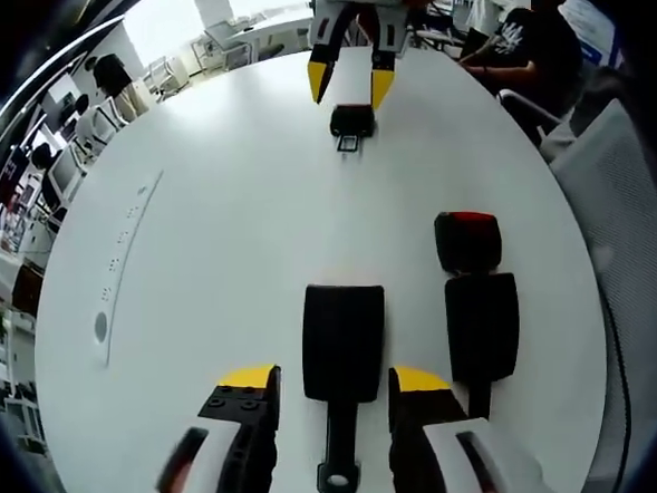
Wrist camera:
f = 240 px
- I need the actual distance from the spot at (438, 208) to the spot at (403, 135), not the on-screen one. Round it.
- 11 centimetres
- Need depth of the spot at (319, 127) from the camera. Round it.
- 27 centimetres
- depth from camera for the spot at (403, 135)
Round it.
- 24 centimetres
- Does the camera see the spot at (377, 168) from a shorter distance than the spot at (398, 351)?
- nope
